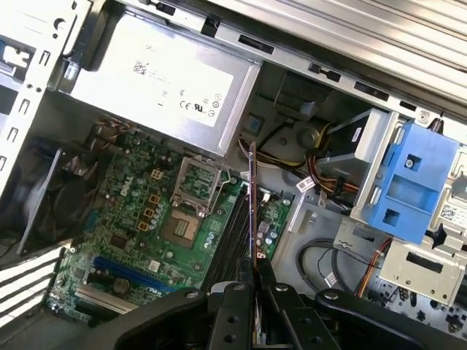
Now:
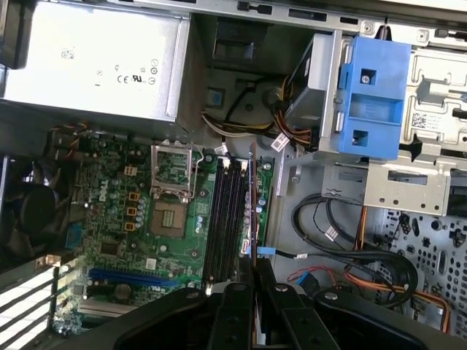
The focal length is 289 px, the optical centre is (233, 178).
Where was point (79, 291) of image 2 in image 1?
[79, 275]
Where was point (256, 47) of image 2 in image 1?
[315, 106]
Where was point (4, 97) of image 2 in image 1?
[70, 94]
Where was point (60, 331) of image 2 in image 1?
[52, 308]
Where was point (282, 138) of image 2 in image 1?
[308, 181]
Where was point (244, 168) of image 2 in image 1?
[265, 200]
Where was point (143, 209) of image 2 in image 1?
[160, 213]
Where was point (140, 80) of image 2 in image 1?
[201, 110]
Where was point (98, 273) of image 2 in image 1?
[102, 262]
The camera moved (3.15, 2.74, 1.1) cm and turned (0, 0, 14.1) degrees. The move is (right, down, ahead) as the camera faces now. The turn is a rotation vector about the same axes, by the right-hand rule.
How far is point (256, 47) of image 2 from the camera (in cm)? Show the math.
In image 1: (315, 106)
Lens distortion: small
Without the rotation = (315, 106) rotated by (0, 0, -14.1) degrees = (295, 88)
Disparity in y = 88 - 47 = 41 px
Pixels from centre = 88 - 178 = -90 px
Depth = (focal length * move down - pixels from centre * move ahead) / disparity = (289 * 2.74 - (-90) * 1.1) / 41 = (791.86 - (-99)) / 41 = 890.86 / 41 = 21.7 cm
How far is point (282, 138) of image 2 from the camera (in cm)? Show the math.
In image 1: (308, 181)
Lens distortion: small
Without the rotation = (308, 181) rotated by (0, 0, -14.1) degrees = (306, 163)
Disparity in y = 163 - 138 = 25 px
Pixels from centre = 163 - 178 = -15 px
Depth = (focal length * move down - pixels from centre * move ahead) / disparity = (289 * 2.74 - (-15) * 1.1) / 25 = (791.86 - (-16.5)) / 25 = 808.36 / 25 = 32.3 cm
